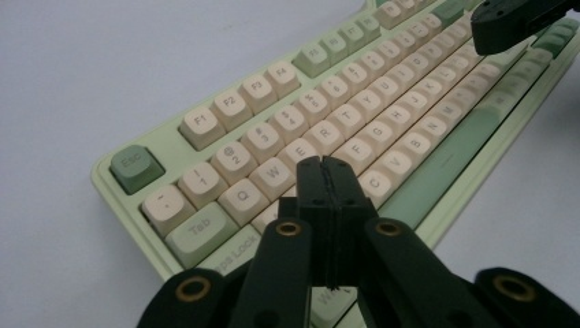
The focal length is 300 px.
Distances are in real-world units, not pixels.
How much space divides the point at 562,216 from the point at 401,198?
11.4 centimetres

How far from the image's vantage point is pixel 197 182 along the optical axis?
136 mm

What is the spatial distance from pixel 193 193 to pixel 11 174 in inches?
4.91

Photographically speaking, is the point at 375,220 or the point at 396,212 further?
the point at 396,212

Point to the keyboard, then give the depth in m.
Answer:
(205, 231), 0.126 m

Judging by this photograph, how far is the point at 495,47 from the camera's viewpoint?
155mm

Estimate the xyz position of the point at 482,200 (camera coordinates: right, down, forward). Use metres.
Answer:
(0.117, 0.022, 0.179)

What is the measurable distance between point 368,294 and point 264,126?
105 millimetres

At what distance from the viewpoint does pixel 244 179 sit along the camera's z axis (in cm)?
14.3

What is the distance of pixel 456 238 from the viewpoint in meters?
0.165

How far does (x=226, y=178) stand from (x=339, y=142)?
6.4 cm

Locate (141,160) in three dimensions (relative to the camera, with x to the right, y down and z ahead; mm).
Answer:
(-69, -2, 137)

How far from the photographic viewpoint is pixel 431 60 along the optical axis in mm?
205

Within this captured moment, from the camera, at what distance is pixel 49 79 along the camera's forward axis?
0.704ft

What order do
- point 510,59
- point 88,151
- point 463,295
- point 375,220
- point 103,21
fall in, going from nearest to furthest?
point 463,295
point 375,220
point 88,151
point 510,59
point 103,21

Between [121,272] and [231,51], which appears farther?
[231,51]

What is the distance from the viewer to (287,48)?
250 millimetres

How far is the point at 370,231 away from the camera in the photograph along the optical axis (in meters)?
0.067
